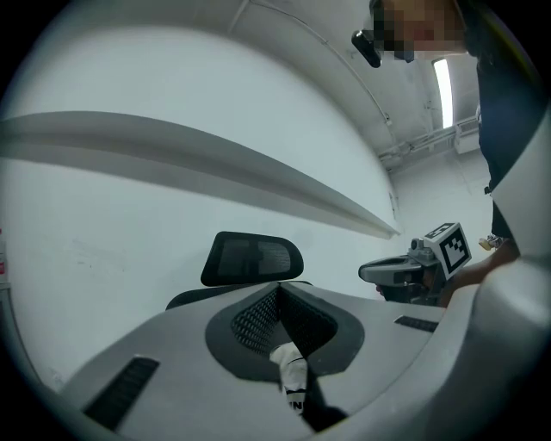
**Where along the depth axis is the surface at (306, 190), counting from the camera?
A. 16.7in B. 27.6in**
B. 27.6in

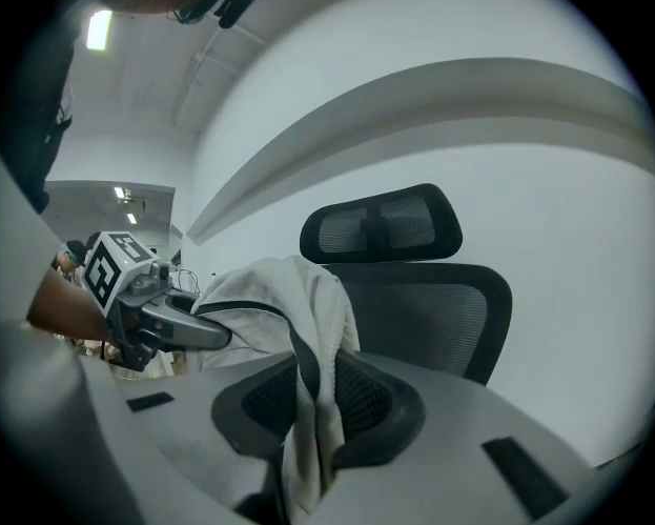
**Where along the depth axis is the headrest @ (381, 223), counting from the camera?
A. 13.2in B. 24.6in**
A. 13.2in

